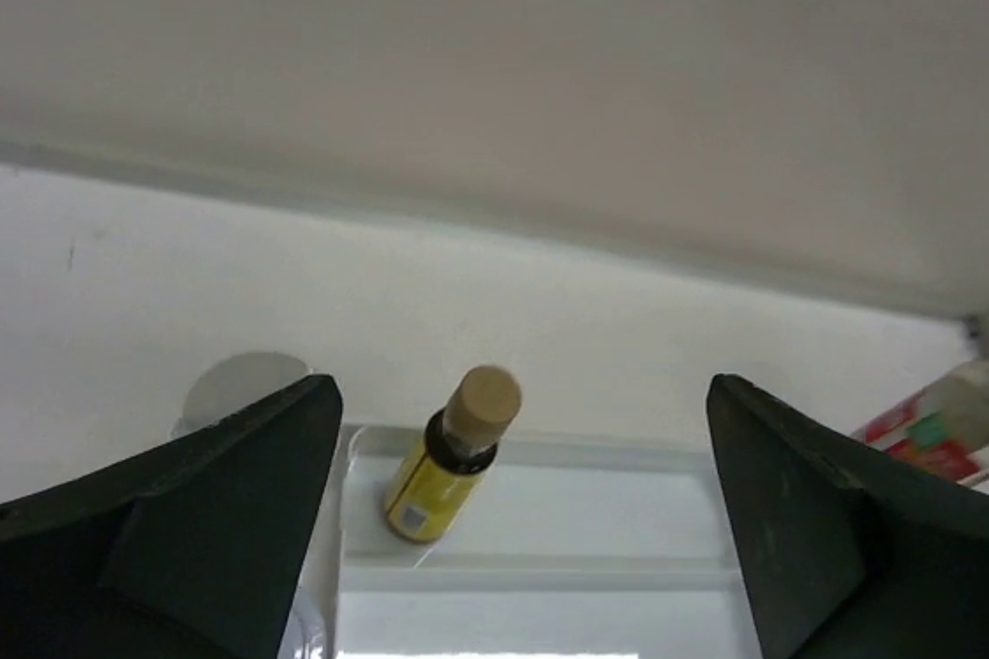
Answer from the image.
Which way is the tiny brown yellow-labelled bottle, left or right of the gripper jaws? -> left
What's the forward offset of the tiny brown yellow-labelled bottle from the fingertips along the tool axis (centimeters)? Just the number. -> 6.7
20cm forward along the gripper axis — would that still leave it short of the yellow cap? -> no
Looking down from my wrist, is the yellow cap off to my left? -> yes
